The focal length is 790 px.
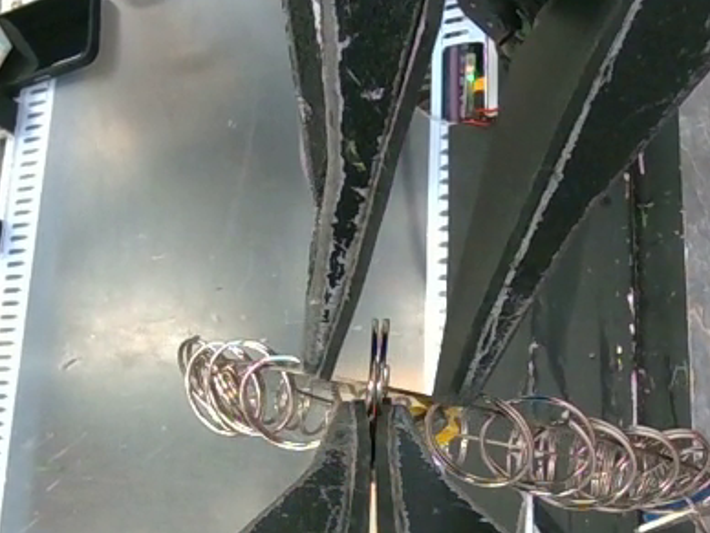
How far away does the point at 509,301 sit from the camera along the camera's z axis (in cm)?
11.9

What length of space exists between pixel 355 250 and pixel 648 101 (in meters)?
0.044

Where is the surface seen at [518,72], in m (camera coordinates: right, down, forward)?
(0.028, -0.032, 0.134)

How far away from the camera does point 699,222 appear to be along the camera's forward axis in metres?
0.455

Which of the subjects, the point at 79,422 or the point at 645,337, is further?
the point at 79,422

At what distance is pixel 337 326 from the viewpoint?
124mm

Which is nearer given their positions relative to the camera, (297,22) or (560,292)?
(297,22)

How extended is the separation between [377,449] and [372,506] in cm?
2.3

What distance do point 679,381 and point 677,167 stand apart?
13.1 centimetres

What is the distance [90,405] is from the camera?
1.939 feet

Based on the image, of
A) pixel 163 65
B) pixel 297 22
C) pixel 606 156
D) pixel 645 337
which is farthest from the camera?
pixel 163 65

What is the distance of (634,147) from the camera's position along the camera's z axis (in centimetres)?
10.4

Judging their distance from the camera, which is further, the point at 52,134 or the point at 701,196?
the point at 52,134

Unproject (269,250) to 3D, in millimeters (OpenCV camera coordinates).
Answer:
(-59, -11, 565)

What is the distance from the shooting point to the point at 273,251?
0.563m

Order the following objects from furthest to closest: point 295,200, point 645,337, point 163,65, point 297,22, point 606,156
point 163,65
point 295,200
point 645,337
point 297,22
point 606,156

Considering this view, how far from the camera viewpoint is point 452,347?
130 mm

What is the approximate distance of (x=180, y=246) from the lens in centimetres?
59.7

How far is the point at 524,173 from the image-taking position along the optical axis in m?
0.116

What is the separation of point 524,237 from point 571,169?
0.49 inches

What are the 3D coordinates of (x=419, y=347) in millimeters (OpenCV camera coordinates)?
(42, 52, 500)

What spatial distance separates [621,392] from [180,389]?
0.991 feet

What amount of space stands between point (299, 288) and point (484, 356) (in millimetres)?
427
